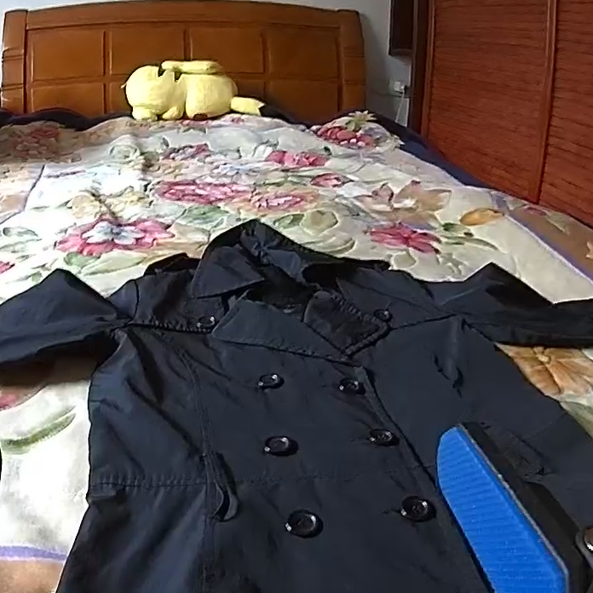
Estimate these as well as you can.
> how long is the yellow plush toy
36.2 cm
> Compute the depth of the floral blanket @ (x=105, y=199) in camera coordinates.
106.8 cm
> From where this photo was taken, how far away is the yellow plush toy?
163.1 cm
